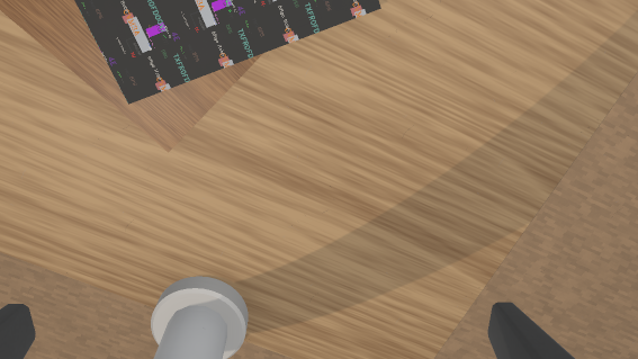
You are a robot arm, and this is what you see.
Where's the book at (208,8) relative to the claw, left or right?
Left!
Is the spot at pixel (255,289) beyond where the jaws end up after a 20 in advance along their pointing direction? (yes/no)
no
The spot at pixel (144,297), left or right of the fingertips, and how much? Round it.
Estimate: 15 cm to the left.
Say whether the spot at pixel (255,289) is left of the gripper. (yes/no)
yes
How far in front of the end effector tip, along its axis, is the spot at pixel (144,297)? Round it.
Around 29 cm to go.
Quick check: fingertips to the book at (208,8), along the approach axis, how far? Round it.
Roughly 28 cm ahead of the tips.
